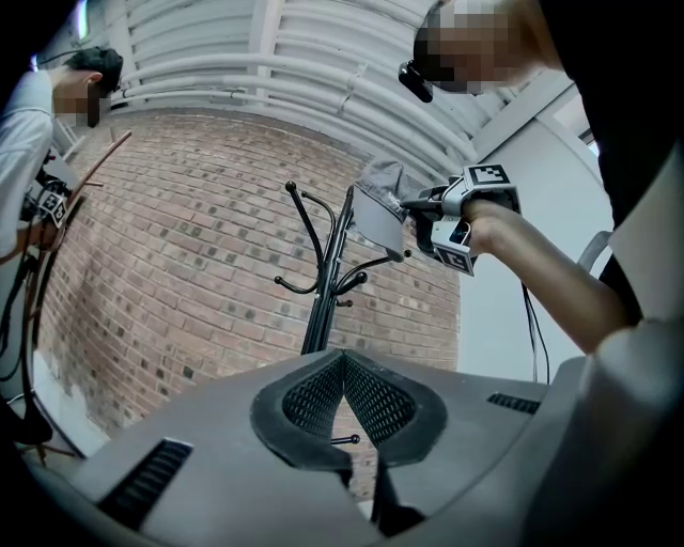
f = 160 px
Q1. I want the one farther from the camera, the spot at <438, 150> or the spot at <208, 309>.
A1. spot at <438, 150>

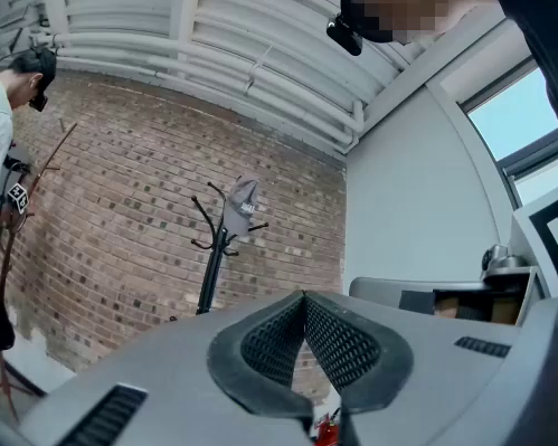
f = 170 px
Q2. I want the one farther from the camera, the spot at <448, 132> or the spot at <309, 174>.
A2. spot at <309, 174>

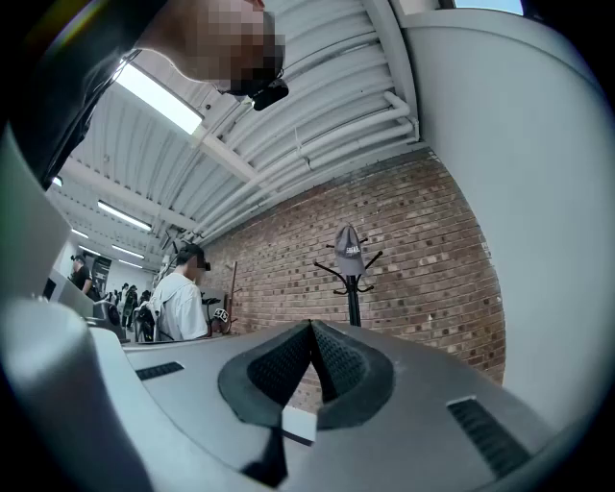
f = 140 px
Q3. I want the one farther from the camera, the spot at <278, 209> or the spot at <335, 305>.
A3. spot at <278, 209>

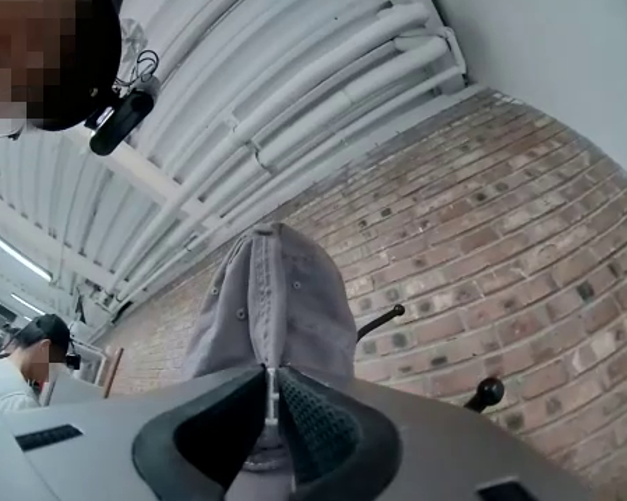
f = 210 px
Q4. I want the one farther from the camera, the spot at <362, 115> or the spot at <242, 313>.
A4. spot at <362, 115>

